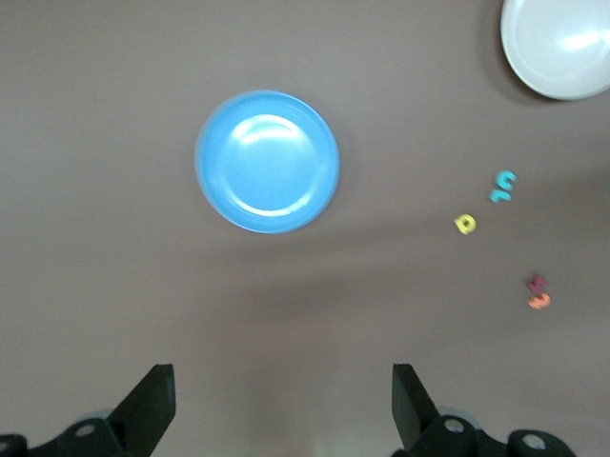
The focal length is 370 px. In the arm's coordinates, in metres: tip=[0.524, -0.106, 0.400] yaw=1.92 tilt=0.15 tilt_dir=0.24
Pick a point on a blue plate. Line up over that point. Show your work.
Blue plate: pixel (265, 152)
Spot straight below the gripper: (304, 213)
Gap right in the image ≈ -0.055 m
Gap up in the image ≈ 0.088 m
Image right, in the arm's axes = (cos(yaw), sin(yaw)) = (cos(1.92), sin(1.92)) = (-0.342, 0.940)
Image up, in the arm's axes = (-sin(yaw), cos(yaw)) = (-0.940, -0.342)
Move = gap right × image right + gap up × image up = -0.055 × (-0.342, 0.940) + 0.088 × (-0.940, -0.342) = (-0.064, -0.082) m
Goal = tip + move = (0.524, -0.106) + (-0.064, -0.082) = (0.460, -0.188) m
Distance to move = √((-0.064)² + (-0.082)²) = 0.104 m
Lined up before moving (within 0.02 m)? 0.104 ≥ 0.02, so no
